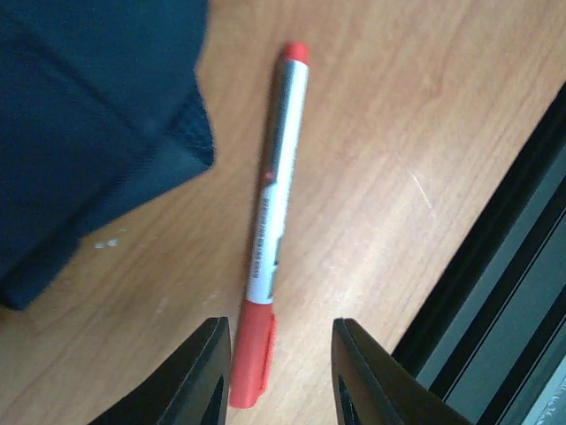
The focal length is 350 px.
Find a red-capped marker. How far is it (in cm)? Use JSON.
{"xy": [256, 328], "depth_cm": 13.2}
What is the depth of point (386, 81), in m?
0.14
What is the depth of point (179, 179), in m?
0.12
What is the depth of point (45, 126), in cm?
8.6
